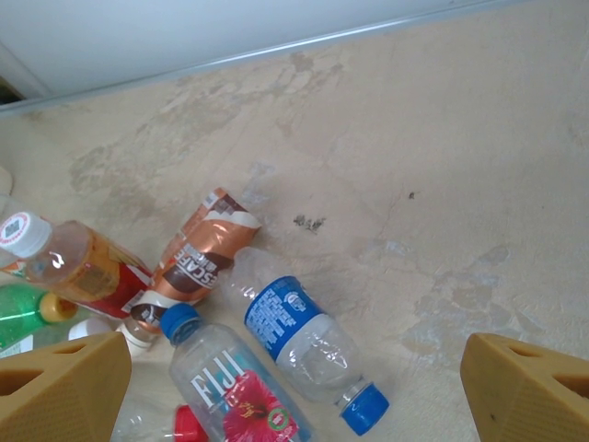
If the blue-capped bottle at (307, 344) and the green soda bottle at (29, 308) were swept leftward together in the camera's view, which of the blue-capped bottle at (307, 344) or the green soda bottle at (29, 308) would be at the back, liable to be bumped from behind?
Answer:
the blue-capped bottle
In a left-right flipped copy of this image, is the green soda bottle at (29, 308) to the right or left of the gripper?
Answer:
right
